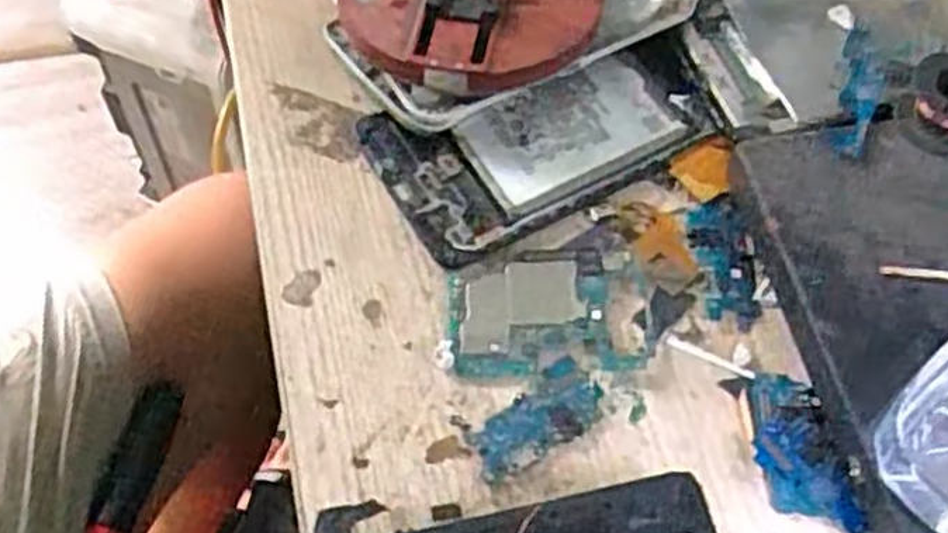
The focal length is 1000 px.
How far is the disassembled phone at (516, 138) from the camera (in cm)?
36.3
